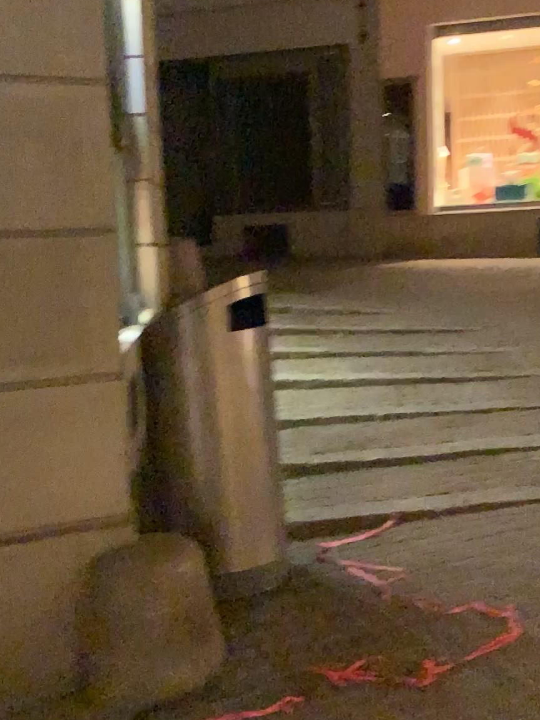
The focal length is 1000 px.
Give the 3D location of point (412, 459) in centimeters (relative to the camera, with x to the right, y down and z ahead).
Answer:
(70, 49, 488)

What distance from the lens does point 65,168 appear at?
3.15m

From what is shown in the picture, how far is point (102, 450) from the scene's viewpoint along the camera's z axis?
3.29 meters

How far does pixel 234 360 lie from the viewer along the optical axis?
3.58 m

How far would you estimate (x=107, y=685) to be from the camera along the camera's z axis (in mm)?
3176

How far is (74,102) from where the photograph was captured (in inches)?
124

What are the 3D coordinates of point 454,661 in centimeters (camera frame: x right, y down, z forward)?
(57, 93, 311)

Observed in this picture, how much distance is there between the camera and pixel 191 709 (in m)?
3.03

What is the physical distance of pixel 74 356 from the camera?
10.6 feet

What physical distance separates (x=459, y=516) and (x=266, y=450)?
3.27 ft

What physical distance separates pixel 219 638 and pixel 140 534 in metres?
0.44

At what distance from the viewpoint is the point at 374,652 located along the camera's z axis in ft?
10.6

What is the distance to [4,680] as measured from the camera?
10.5ft

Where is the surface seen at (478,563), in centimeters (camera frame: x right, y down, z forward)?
(79, 77, 379)
